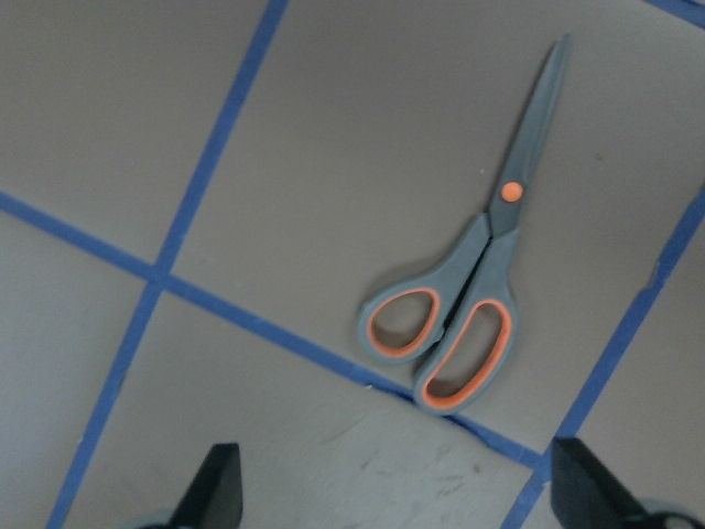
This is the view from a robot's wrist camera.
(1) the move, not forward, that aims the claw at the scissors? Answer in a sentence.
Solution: You point straight at the scissors after moving 1.9 in right and 1.5 in up.
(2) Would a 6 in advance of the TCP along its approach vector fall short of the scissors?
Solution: no
